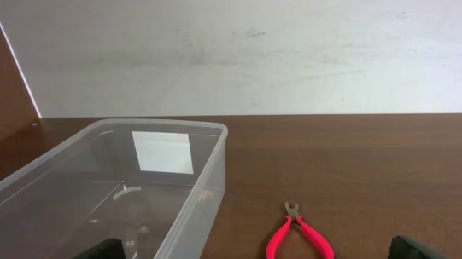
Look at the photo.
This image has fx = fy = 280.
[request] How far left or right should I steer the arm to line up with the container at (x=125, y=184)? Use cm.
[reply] 20.0 cm left, approximately.
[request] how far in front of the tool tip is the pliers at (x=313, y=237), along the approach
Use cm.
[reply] 16.2 cm from the fingertips.
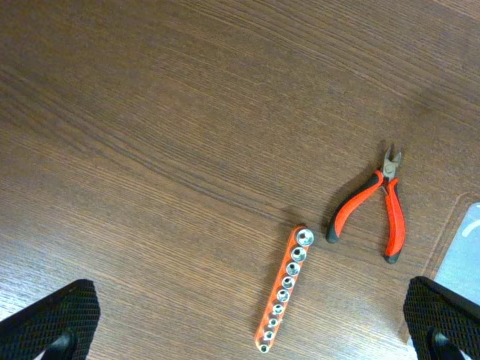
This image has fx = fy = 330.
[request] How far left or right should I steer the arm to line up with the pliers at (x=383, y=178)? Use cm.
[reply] 12.5 cm right, approximately.
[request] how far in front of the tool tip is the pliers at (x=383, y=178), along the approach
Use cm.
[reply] 21.2 cm from the fingertips.
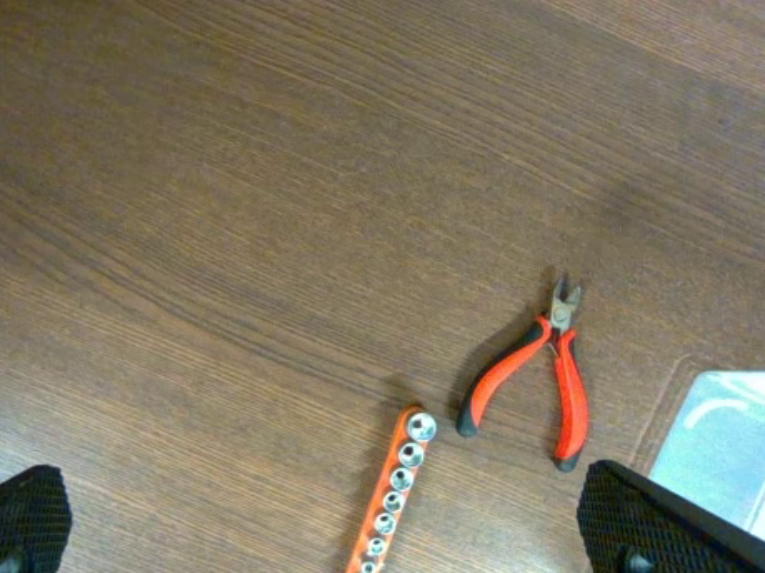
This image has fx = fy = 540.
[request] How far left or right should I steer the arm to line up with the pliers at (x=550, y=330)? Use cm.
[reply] 13.1 cm right, approximately.
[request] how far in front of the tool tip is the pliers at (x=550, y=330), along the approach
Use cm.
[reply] 20.7 cm from the fingertips.
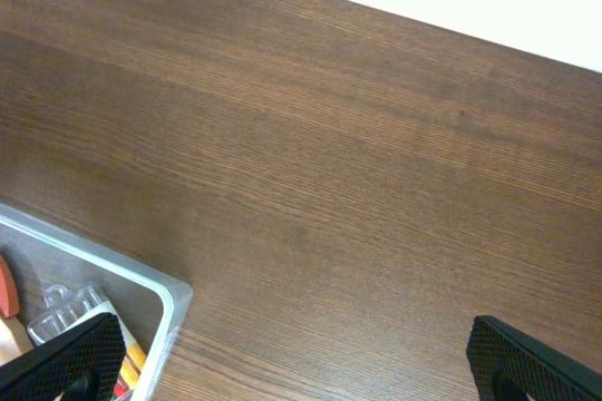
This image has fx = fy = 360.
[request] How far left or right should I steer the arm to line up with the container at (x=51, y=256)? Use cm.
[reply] 25.1 cm left, approximately.
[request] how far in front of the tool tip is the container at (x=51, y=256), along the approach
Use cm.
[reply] 24.0 cm from the fingertips.
